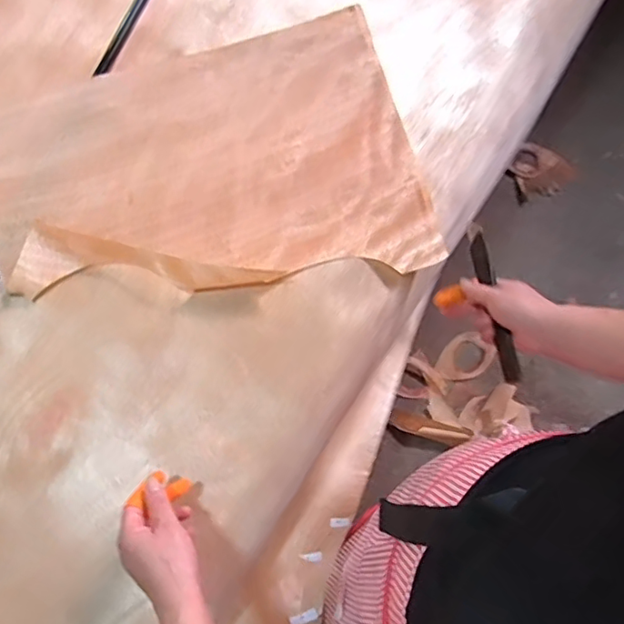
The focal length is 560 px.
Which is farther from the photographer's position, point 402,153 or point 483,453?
point 402,153

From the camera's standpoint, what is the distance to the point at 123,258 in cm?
59.9

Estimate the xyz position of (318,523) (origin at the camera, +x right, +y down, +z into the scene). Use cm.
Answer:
(0.8, 30.8, 79.6)

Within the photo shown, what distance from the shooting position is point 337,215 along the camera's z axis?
0.686 metres

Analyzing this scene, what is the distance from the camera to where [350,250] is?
0.678 metres

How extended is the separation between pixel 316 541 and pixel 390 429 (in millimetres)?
609

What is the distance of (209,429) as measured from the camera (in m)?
0.596

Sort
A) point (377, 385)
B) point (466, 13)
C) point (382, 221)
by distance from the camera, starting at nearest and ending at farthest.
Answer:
1. point (382, 221)
2. point (466, 13)
3. point (377, 385)

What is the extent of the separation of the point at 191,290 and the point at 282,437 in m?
0.193

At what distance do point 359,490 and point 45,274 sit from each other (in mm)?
528

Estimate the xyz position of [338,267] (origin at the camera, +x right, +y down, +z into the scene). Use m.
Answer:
(0.027, -0.049, 0.672)

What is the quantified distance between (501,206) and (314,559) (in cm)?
109.3

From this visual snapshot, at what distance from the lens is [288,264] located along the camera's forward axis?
0.657m

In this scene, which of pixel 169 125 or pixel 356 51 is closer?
pixel 169 125

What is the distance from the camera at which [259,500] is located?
1.963 ft

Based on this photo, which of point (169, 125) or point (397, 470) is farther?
point (397, 470)

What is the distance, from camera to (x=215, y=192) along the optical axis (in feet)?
2.162

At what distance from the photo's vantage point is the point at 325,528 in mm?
794

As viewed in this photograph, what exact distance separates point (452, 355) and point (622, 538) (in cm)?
119.4

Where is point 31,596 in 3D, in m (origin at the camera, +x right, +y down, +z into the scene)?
(-0.291, 0.295, 0.522)

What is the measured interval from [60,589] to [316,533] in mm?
373

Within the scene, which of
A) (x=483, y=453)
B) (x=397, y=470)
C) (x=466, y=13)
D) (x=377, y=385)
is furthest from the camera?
(x=397, y=470)

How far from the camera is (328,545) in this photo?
30.91 inches
